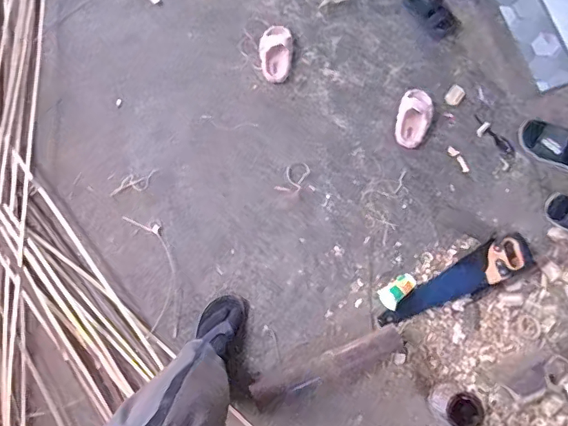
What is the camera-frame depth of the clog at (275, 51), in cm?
156.1
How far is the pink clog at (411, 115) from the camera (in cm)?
152.2
